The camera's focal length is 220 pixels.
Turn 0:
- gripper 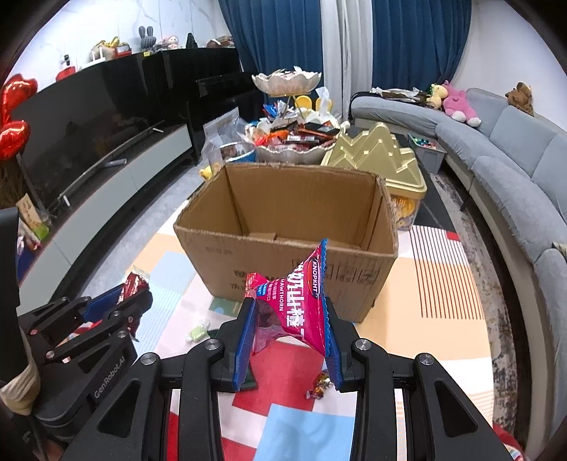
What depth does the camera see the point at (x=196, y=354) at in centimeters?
~6.6 cm
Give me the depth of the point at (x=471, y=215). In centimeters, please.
~101.6 cm
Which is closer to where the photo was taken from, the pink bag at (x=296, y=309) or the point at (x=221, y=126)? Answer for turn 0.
the pink bag at (x=296, y=309)
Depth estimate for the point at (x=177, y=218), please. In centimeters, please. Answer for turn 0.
~22.6 cm
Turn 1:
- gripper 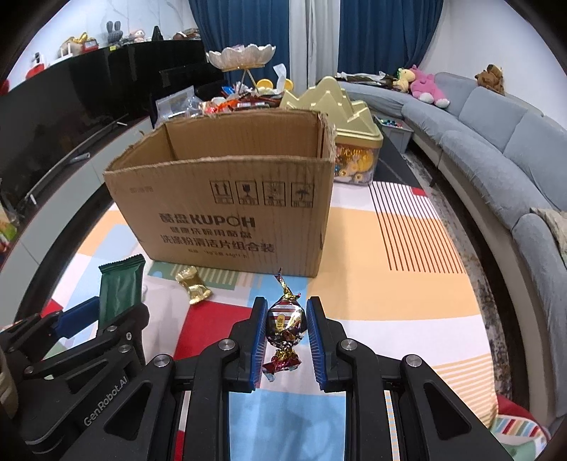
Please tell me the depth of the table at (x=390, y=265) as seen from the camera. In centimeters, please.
~26.5 cm
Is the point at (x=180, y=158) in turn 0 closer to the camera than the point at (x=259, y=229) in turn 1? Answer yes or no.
no
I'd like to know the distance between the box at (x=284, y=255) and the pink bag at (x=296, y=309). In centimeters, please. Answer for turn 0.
~10.8 cm
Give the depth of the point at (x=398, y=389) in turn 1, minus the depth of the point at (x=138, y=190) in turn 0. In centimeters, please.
-108.5 cm
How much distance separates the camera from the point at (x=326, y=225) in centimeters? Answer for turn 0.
~35.1 cm
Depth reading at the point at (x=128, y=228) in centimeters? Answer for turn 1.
~32.4 cm
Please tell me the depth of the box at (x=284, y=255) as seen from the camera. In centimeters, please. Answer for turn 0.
~20.1 cm
